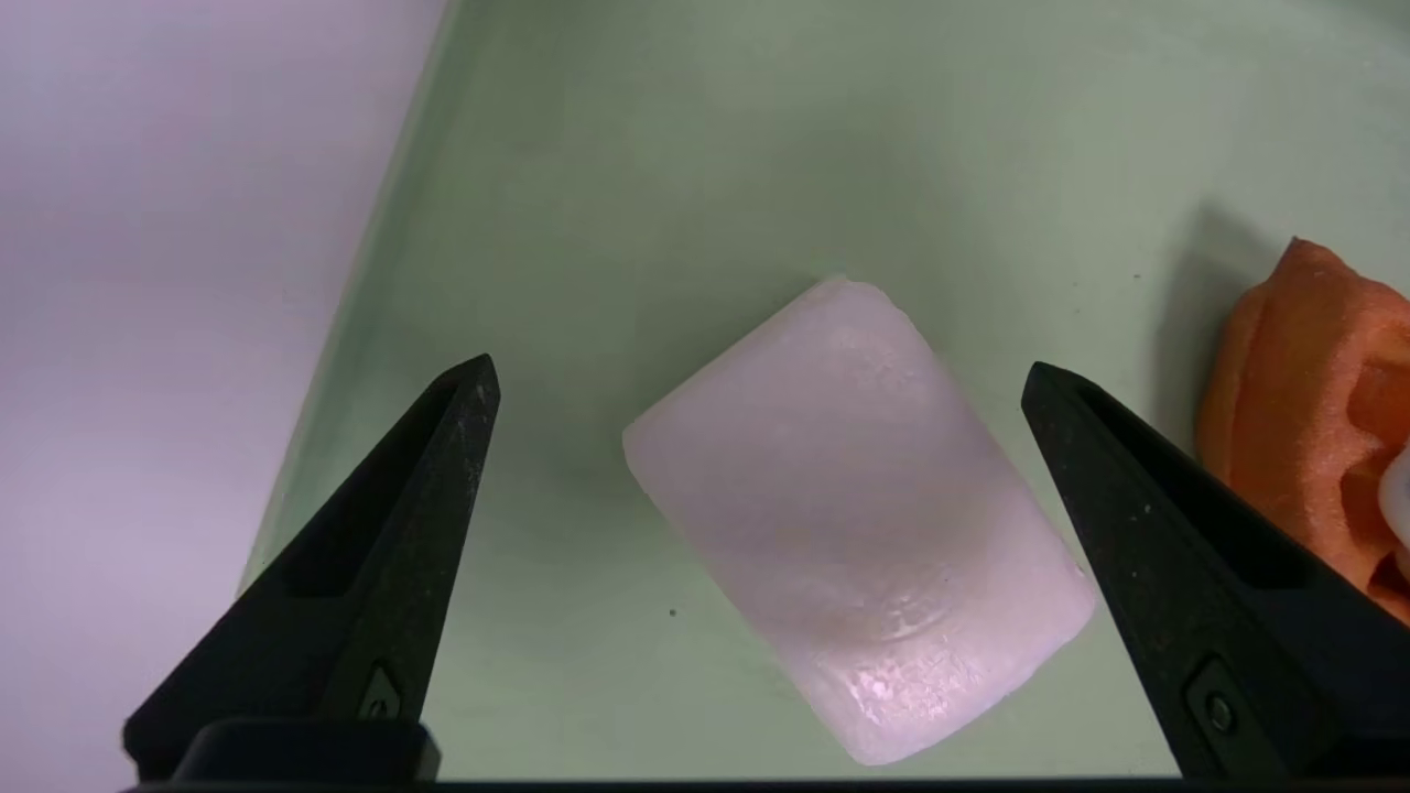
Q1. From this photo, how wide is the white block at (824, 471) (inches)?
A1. 2.3

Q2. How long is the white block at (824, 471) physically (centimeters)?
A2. 8.7

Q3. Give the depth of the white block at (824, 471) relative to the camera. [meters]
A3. 0.135

